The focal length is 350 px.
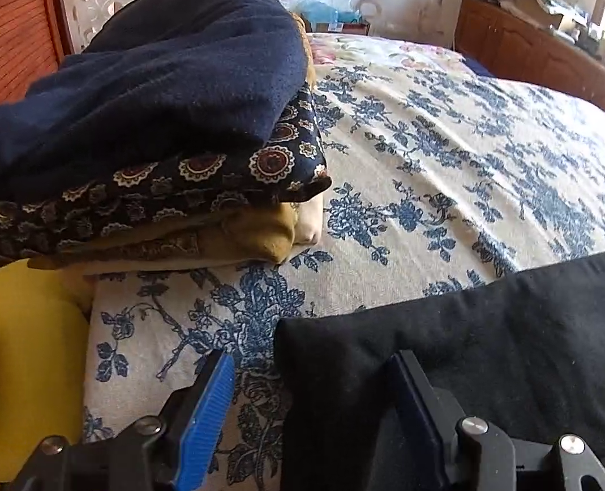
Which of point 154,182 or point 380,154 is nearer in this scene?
point 154,182

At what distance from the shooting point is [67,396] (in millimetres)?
255

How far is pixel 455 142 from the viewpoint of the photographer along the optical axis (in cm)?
24.2

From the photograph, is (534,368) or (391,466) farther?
(534,368)

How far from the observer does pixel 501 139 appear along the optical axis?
0.858ft

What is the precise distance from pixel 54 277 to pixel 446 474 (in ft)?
1.304

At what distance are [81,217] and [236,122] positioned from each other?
6.9 cm

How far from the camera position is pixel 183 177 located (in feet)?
0.359

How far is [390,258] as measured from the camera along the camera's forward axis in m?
0.171

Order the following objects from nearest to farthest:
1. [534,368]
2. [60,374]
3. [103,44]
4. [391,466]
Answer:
[391,466]
[534,368]
[103,44]
[60,374]

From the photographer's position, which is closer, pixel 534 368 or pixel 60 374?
pixel 534 368

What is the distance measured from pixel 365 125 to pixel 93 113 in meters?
0.197

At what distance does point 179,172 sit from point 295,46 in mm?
89

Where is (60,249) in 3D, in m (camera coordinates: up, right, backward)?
(0.000, -0.103, -0.122)

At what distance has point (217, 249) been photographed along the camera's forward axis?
0.504 ft

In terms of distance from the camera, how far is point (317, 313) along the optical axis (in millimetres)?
151

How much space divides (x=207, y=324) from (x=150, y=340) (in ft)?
0.090

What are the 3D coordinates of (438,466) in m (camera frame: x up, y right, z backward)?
(-0.048, 0.029, -0.060)

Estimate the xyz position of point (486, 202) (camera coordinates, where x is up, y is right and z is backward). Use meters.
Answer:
(0.030, 0.119, -0.202)

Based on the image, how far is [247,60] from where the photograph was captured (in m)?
0.117

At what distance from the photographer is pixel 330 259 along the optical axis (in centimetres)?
16.9

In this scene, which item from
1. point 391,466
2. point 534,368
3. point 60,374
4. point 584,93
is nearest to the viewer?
point 391,466

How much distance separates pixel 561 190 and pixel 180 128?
27.3cm
